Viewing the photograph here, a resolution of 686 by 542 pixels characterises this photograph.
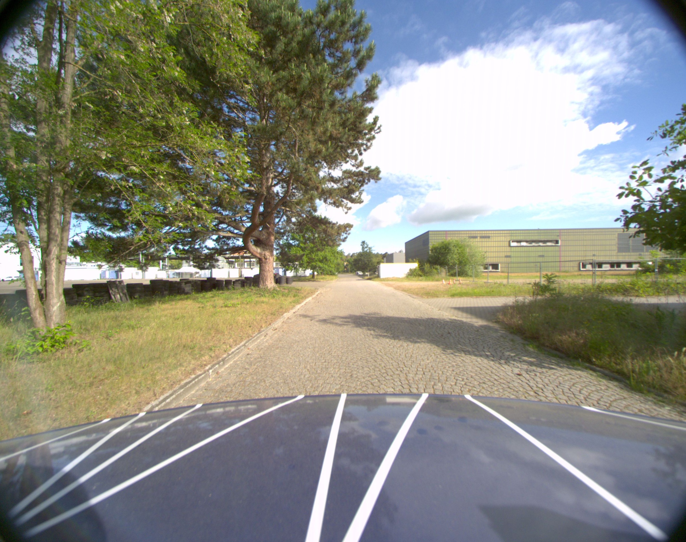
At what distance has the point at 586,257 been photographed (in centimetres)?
5353

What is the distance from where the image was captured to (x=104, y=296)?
1061 centimetres

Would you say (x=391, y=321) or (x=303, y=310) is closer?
(x=391, y=321)

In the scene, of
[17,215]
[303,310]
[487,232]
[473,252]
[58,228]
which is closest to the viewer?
[17,215]

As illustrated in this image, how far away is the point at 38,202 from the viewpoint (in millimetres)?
4287

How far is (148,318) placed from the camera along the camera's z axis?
22.6ft

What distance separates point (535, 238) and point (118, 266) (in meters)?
68.0

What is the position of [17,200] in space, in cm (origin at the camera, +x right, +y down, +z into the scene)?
(-532, -119, 392)

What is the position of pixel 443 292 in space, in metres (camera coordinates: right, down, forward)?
(7.23, 1.33, 17.54)

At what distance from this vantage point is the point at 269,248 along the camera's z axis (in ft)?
50.4

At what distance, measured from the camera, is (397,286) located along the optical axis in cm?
2372

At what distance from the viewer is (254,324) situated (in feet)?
22.1

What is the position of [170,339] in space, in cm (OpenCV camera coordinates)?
(-349, 131, 482)

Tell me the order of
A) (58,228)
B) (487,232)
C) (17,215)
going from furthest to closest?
1. (487,232)
2. (58,228)
3. (17,215)

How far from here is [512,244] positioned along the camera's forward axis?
5358cm

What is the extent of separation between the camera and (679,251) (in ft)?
13.4

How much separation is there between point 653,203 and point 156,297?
53.2ft

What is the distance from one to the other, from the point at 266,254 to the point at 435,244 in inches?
1489

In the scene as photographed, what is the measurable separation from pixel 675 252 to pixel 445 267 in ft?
128

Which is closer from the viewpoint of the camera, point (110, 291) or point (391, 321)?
point (391, 321)

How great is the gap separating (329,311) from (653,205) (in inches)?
343

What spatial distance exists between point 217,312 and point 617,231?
9.78 metres
